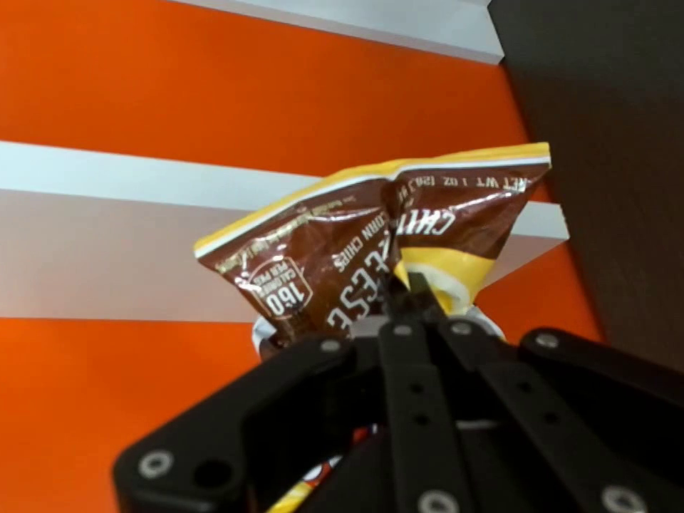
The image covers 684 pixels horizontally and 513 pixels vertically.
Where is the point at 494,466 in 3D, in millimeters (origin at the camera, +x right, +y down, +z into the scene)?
(25, 35, 89)

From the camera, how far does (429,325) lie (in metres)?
0.134

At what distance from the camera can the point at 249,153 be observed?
0.571 meters

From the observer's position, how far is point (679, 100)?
565 millimetres

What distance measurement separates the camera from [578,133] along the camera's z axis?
67.4cm

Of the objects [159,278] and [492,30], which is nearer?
[159,278]

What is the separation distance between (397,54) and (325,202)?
0.652 metres

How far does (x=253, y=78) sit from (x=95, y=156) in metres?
0.405

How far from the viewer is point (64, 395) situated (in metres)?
0.380

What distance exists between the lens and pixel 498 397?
0.314 ft

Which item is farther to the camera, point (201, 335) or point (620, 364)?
point (201, 335)

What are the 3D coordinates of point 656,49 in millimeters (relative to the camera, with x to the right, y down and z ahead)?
(347, -229, 597)

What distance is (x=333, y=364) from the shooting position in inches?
4.43

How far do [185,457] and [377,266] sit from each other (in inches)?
3.53

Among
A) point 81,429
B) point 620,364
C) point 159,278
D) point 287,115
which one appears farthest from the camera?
point 287,115

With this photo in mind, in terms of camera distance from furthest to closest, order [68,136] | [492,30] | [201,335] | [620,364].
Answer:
[492,30] → [68,136] → [201,335] → [620,364]

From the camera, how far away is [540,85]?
745mm

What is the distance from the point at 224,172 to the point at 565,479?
0.775 feet

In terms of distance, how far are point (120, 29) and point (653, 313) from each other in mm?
655

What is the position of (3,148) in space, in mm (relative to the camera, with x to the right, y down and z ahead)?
(-161, -51, 237)

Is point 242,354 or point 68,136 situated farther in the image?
point 68,136

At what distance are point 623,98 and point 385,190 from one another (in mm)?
584

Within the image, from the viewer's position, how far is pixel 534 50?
2.515 ft
